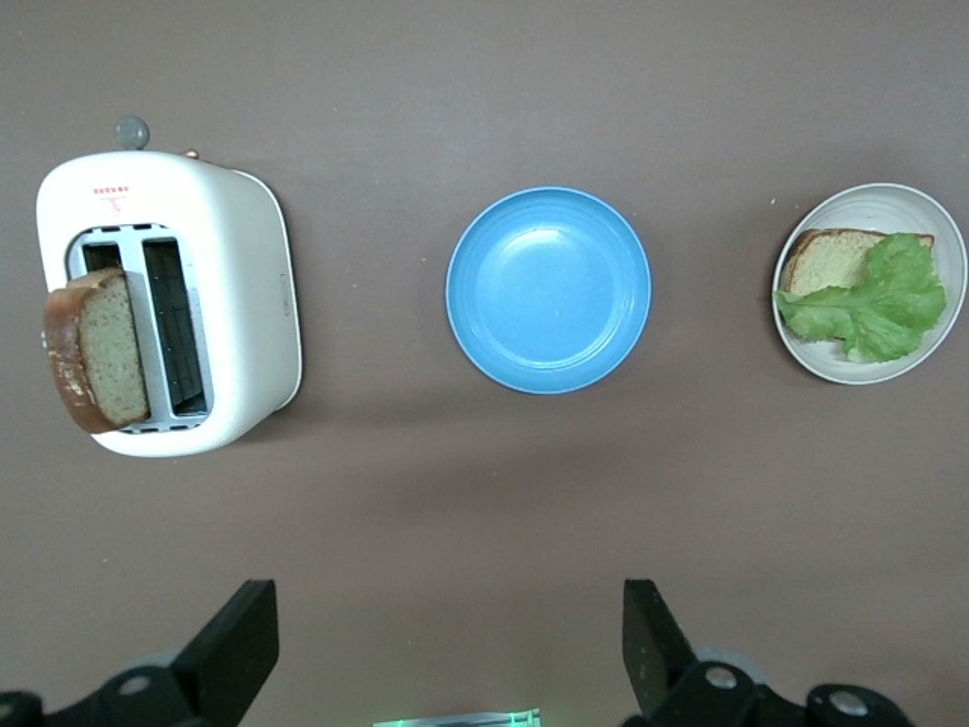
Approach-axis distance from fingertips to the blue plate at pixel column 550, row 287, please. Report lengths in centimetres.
42.9 cm
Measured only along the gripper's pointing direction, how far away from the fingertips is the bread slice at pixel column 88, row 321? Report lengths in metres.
0.213 m
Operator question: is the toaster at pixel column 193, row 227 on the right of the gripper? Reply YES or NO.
NO
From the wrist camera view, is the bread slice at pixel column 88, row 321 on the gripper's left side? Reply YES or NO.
YES
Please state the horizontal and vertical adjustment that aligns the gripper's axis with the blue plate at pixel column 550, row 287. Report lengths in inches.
2.7 in to the right and 4.2 in up
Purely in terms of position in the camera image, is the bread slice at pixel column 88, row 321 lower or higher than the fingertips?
higher
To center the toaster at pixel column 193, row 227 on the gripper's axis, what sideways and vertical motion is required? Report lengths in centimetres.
19.9 cm to the left and 14.0 cm up
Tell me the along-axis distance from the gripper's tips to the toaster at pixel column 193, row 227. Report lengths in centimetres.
25.9 cm
